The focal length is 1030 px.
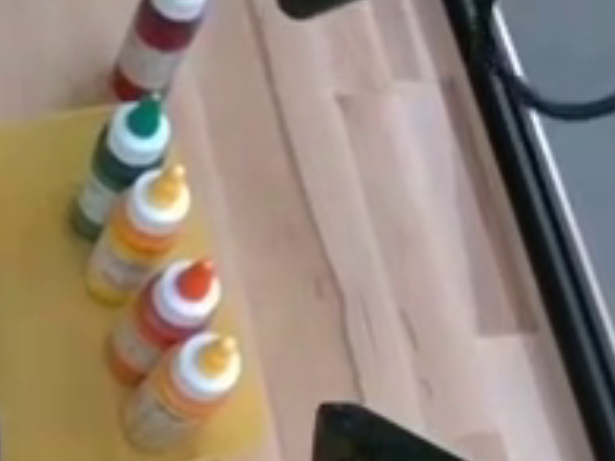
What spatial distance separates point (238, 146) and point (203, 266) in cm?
17.6

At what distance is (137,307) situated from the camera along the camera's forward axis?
47.7 cm

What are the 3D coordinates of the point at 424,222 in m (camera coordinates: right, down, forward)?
(0.065, -0.004, 0.645)

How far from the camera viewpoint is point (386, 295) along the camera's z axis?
612 millimetres

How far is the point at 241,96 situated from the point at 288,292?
128 millimetres

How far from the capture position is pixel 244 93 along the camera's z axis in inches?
25.08

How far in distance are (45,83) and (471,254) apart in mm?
272

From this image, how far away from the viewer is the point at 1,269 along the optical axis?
20.72 inches

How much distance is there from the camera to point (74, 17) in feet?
2.017

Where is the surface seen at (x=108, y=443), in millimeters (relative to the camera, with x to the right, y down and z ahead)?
(-100, 108, 508)

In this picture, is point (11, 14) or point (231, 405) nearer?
point (231, 405)

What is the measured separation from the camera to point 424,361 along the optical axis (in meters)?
0.602

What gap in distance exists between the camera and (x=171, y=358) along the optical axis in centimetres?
45.0

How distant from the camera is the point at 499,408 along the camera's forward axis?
1.994 ft

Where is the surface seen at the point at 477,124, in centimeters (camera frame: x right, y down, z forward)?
(10.2, -6.6, 69.4)

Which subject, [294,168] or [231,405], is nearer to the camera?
[231,405]

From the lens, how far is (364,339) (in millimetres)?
594

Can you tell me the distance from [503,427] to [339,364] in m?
0.099

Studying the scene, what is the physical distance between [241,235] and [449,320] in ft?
0.428

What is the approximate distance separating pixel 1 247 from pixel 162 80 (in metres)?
0.133
